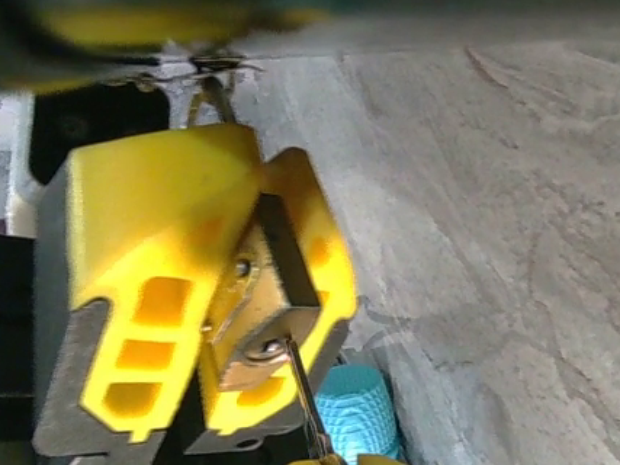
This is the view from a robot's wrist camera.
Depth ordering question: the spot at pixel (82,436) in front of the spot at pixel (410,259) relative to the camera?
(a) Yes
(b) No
(a)
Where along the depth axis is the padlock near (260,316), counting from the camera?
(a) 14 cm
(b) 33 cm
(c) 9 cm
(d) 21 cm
(c)
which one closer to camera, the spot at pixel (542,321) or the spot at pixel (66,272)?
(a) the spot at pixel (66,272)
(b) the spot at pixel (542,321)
(a)
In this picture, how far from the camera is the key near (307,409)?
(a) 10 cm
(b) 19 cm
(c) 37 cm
(a)
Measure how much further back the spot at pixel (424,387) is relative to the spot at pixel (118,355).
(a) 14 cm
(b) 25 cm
(a)
